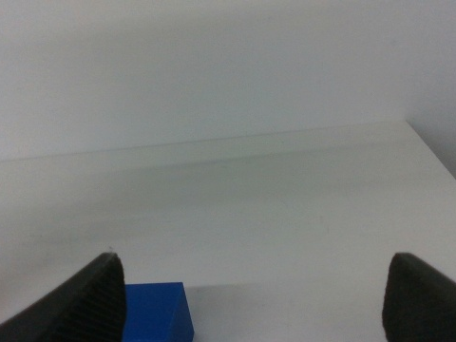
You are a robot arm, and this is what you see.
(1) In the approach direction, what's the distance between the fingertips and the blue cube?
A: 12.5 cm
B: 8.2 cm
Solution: A
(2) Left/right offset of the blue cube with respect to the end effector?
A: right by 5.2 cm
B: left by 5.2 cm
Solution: B
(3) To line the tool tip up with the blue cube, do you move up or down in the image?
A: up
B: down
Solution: B
